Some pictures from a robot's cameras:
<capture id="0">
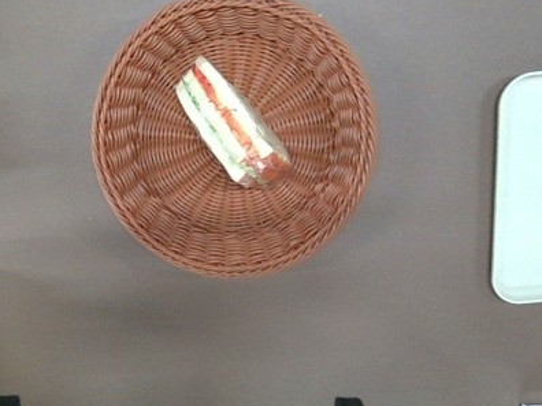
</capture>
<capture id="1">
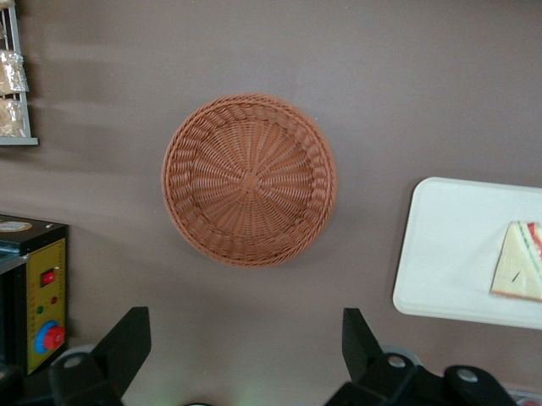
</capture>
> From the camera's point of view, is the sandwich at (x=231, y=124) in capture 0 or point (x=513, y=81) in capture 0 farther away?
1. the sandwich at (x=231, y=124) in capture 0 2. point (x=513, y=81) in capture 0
2. point (x=513, y=81) in capture 0
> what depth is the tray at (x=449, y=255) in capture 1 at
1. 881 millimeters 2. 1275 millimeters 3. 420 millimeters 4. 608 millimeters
4. 608 millimeters
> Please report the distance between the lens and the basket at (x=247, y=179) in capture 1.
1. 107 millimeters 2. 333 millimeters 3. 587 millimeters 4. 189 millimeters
3. 587 millimeters
